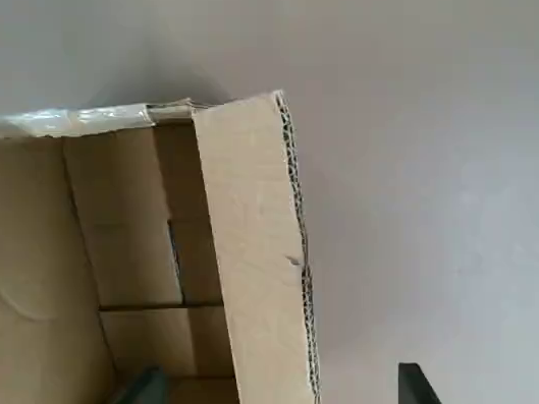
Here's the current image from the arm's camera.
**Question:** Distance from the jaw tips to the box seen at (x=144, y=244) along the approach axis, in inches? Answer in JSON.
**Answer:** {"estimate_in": 13.2}

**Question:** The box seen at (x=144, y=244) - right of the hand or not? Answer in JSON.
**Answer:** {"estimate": false}

